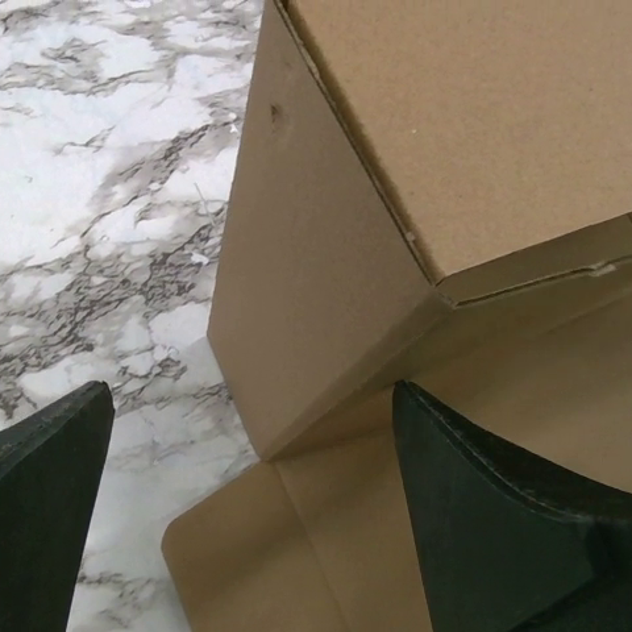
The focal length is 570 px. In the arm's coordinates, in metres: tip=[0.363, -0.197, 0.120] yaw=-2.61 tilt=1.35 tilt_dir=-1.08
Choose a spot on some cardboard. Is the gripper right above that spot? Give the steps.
Cardboard: at (472, 204)
Going straight down, the gripper lands at: (213, 478)
Offset right in the image: about 0.021 m
Offset up in the image: about 0.002 m
Image right, in the arm's axes = (cos(yaw), sin(yaw)) = (cos(-2.61), sin(-2.61)) = (-0.862, -0.507)
Image up, in the arm's axes = (-sin(yaw), cos(yaw)) = (0.507, -0.862)
Move = offset right * image right + offset up * image up = 0.021 * (-0.862, -0.507) + 0.002 * (0.507, -0.862) = (-0.017, -0.012) m
Goal = tip + move = (0.363, -0.197) + (-0.017, -0.012) = (0.346, -0.209) m
Length of the move = sqrt((-0.017)^2 + (-0.012)^2) = 0.021 m
Lined up (within 0.02 m)? 0.021 >= 0.02, so no
